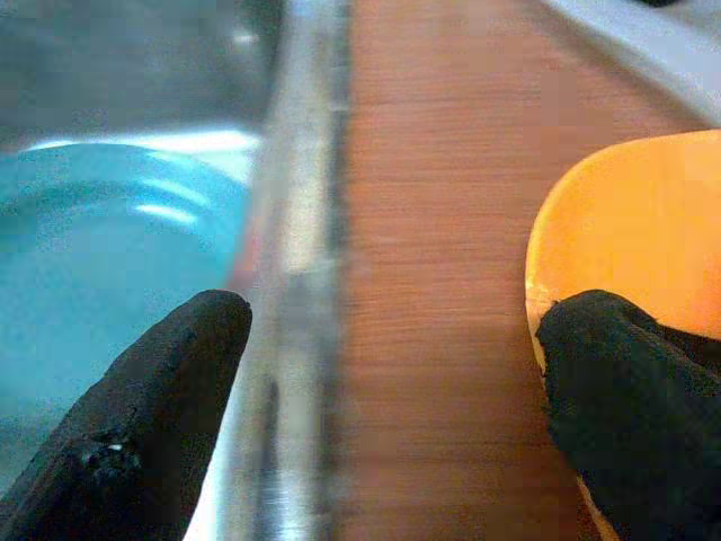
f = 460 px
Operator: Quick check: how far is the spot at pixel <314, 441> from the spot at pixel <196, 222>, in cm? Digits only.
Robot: 25.2
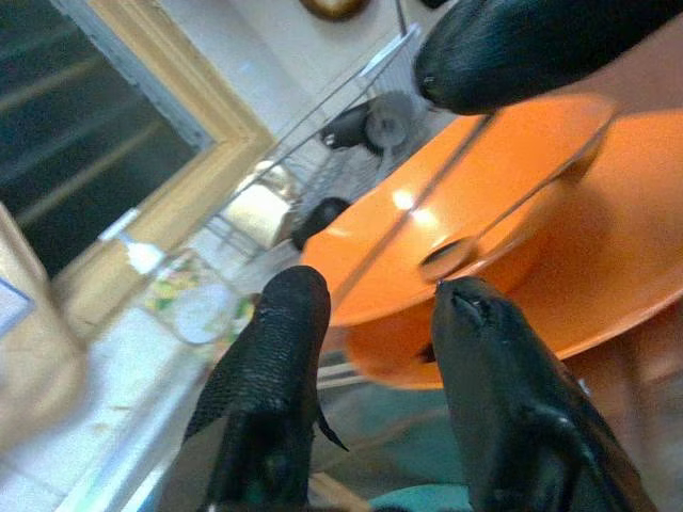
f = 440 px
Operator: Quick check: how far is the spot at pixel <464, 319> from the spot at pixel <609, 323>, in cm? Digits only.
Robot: 12.2
